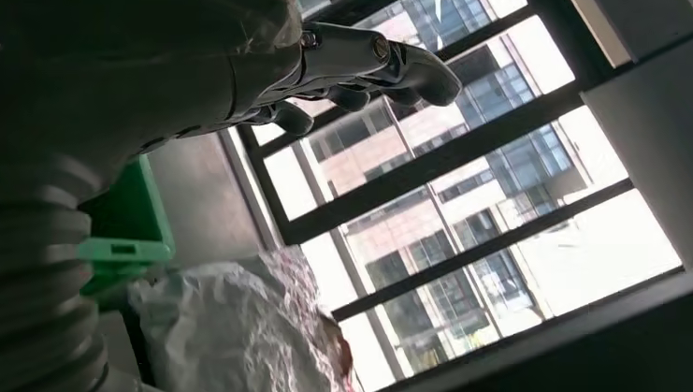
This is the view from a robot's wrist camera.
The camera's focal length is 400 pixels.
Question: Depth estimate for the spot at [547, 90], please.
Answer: Approximately 2.54 metres.

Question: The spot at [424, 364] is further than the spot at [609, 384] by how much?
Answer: Approximately 2.47 metres.

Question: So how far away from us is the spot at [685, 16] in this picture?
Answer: Approximately 2.30 metres.

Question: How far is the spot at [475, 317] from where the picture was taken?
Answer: Approximately 2.64 metres.

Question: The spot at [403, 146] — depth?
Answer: Approximately 2.85 metres.

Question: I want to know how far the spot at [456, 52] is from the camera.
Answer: Approximately 2.70 metres.

